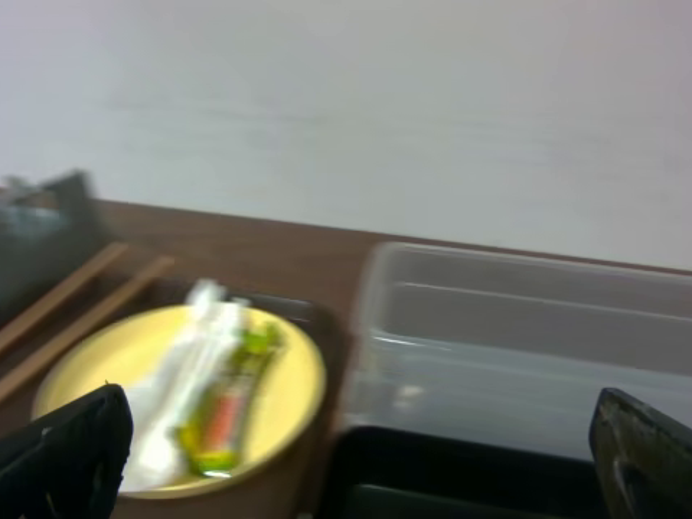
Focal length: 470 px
[request] Relative to the hand, does the yellow plate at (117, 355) fall on the left or right?
[reply] left
[request] How far in front of the tool tip does the yellow plate sit along the gripper's axis, ignoring sideways offset?
[reply] 22.8cm
